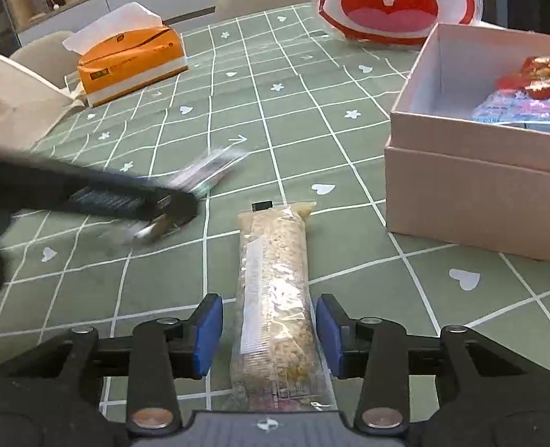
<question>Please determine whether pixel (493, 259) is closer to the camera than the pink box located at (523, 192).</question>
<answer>Nope</answer>
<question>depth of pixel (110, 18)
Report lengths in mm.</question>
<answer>Approximately 469 mm</answer>
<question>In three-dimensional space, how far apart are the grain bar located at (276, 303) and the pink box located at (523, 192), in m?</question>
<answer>Approximately 0.118 m</answer>
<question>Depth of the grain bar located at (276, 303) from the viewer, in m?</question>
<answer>Approximately 0.153 m</answer>
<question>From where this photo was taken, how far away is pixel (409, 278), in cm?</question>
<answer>Approximately 17.3 cm</answer>
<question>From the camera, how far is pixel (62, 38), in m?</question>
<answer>Approximately 1.092 m</answer>
